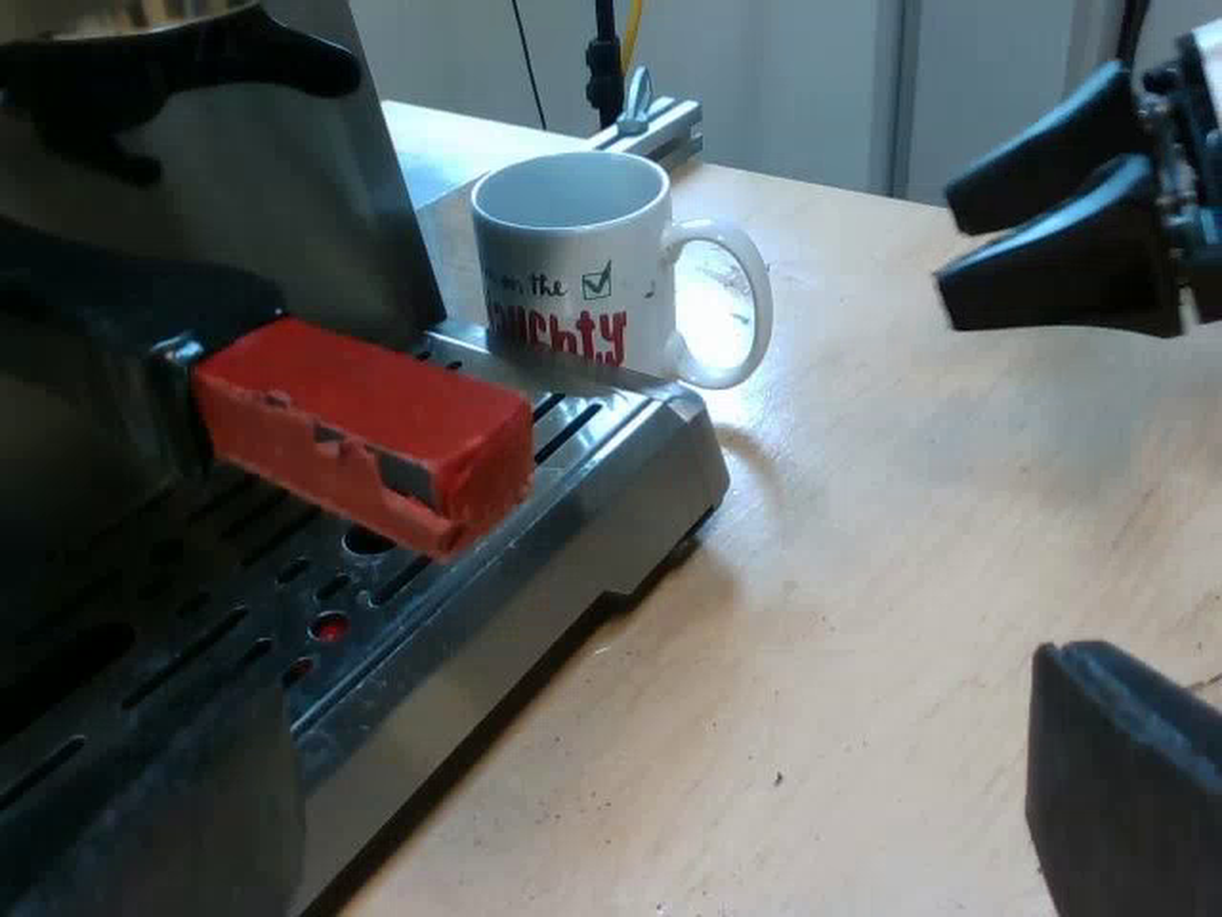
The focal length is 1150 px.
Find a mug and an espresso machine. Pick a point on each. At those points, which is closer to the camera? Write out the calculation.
Mug: pixel (579, 239), depth ≈ 43.5 cm
Espresso machine: pixel (201, 163), depth ≈ 34.2 cm
Compare the depths: 34.2 < 43.5
Closer: espresso machine
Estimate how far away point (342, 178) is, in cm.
39.5
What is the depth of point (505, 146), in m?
0.758
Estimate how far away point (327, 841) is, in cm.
29.1
